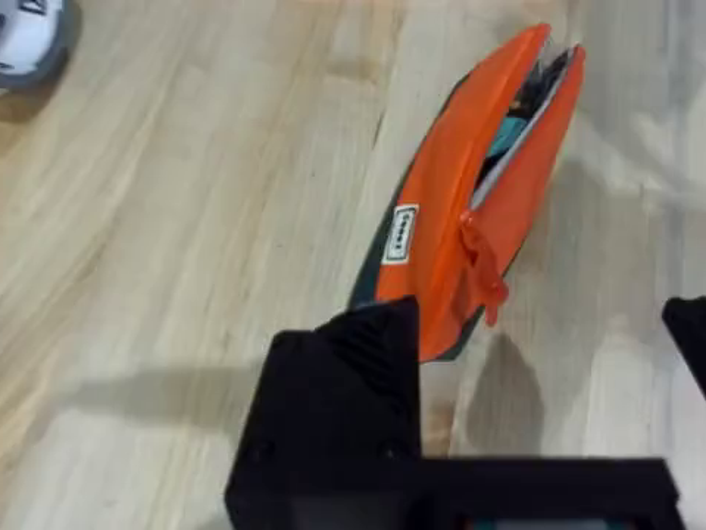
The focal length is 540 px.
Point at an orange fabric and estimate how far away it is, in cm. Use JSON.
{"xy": [466, 243], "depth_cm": 27.0}
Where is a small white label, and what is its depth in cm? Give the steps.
Position in the image: (405, 212)
Edge pixels: (394, 264), (406, 205)
Span in pixels = √((406 - 394)² + (264 - 205)²) = 60 px
Real span ≈ 3.7 cm
Depth = focal length × real span / span in pixels = 540 × 3.7 / 60 = 33.3 cm
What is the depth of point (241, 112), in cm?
35.7
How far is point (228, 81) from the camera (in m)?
0.361
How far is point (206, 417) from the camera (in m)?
0.304
